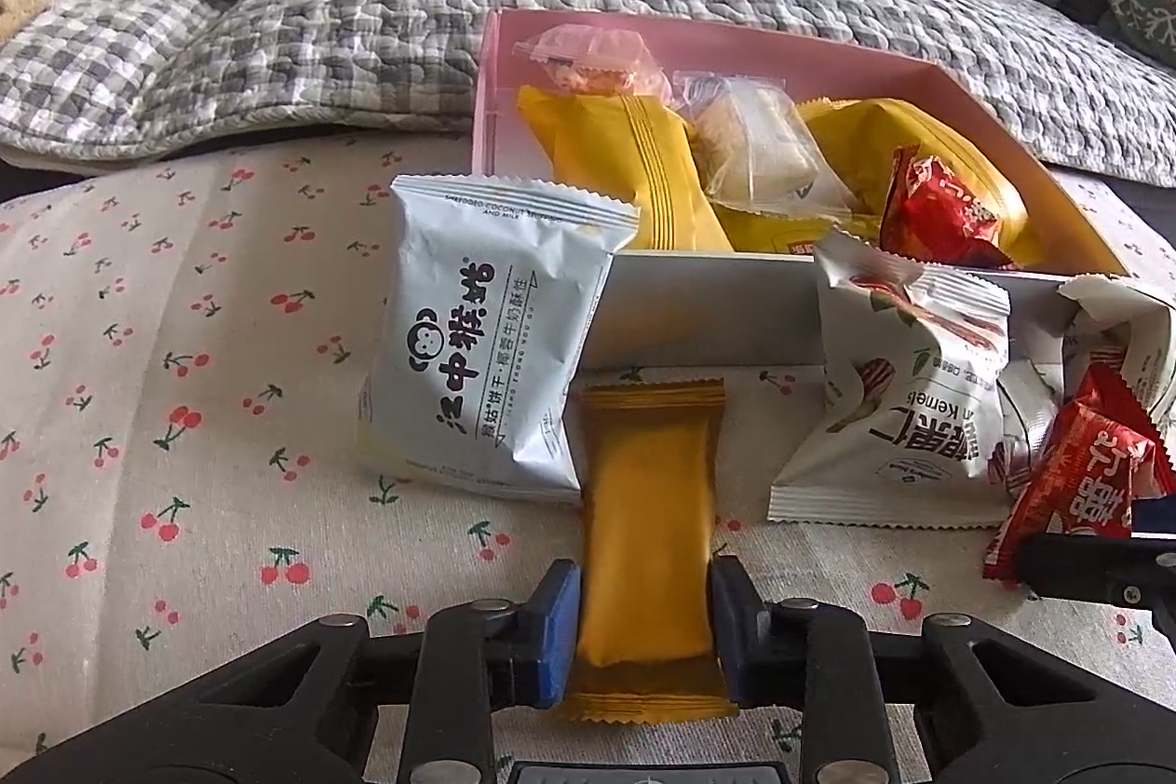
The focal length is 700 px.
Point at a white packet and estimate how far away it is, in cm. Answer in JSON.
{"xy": [502, 265], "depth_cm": 15.9}
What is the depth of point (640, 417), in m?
0.191
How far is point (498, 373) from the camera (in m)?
0.163
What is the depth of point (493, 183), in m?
0.163
